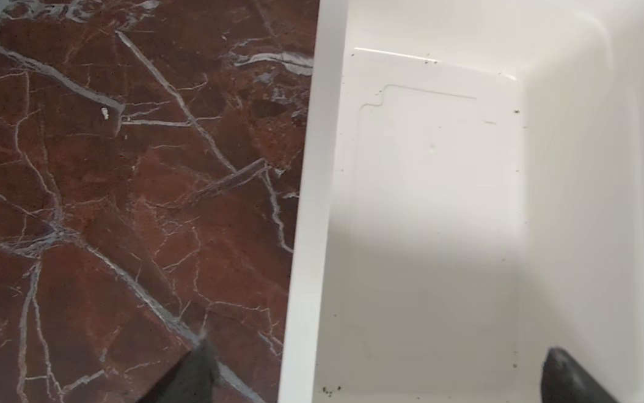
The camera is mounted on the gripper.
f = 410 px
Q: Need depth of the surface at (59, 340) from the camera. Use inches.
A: I'd estimate 13.0 inches.
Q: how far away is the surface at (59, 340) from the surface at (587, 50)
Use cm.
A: approx 43.8 centimetres
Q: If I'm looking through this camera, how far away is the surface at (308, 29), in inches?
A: Maybe 14.0 inches.
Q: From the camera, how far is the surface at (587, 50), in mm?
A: It's about 289 millimetres away.
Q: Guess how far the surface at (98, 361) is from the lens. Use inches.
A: It's 13.1 inches away.
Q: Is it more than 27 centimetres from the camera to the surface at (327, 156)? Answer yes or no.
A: no
